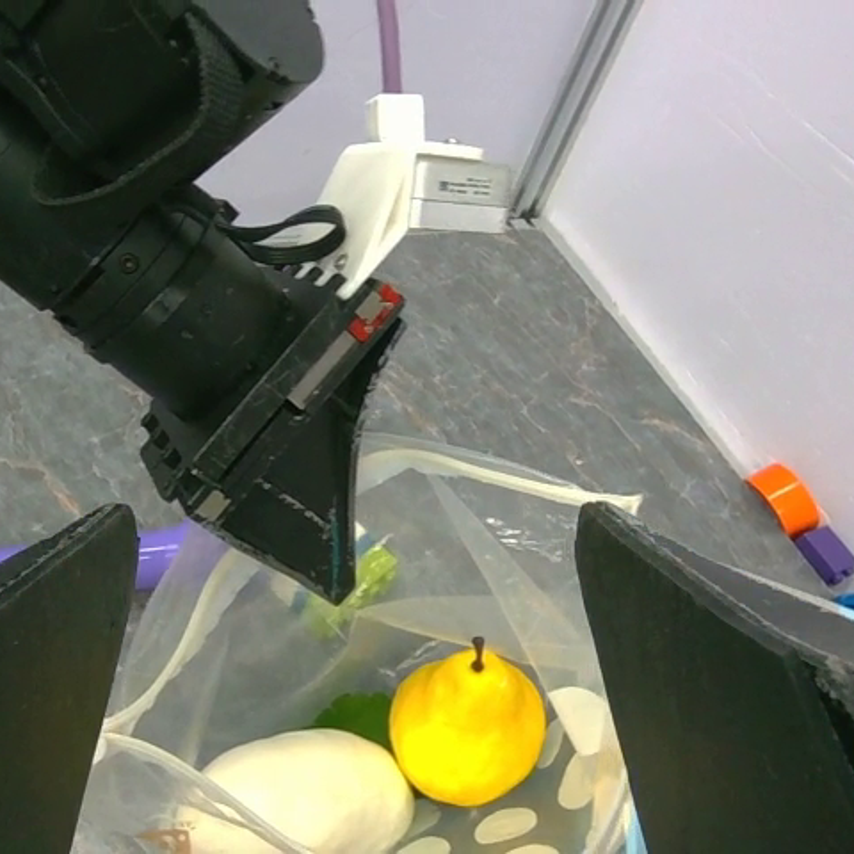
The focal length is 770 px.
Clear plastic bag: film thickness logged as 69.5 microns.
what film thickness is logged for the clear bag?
The clear bag's film thickness is logged as 69.5 microns.
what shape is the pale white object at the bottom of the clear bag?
rounded oval, egg-like
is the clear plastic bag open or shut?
open
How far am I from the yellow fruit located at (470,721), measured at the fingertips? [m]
0.247 m
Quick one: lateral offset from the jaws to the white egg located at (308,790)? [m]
0.022 m left
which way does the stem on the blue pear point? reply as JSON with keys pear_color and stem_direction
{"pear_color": "yellow, not blue", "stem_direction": "up"}
